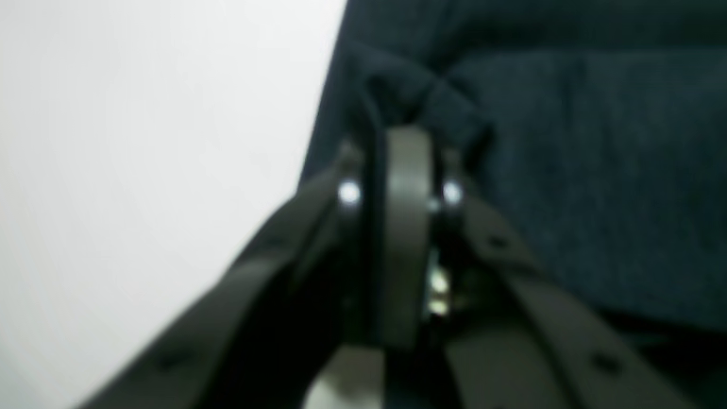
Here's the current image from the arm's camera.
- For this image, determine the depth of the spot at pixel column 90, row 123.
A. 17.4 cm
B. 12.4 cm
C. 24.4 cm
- A.
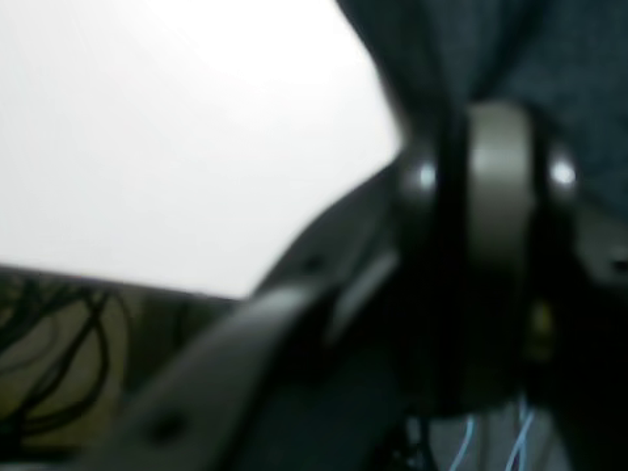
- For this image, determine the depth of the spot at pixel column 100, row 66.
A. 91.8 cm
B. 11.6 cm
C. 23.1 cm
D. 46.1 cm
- B.
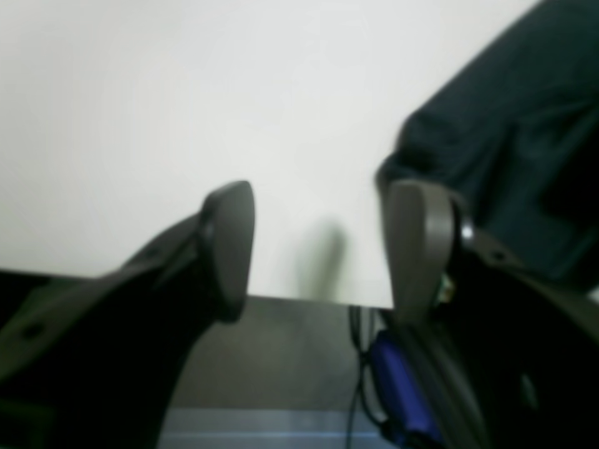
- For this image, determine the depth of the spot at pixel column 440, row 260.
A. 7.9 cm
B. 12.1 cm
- A.
